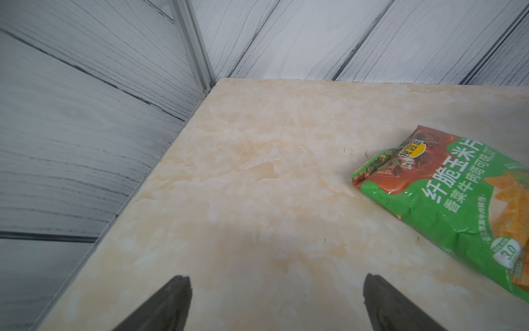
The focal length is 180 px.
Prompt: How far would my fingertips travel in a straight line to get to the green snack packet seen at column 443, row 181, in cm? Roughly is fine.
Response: 17 centimetres.

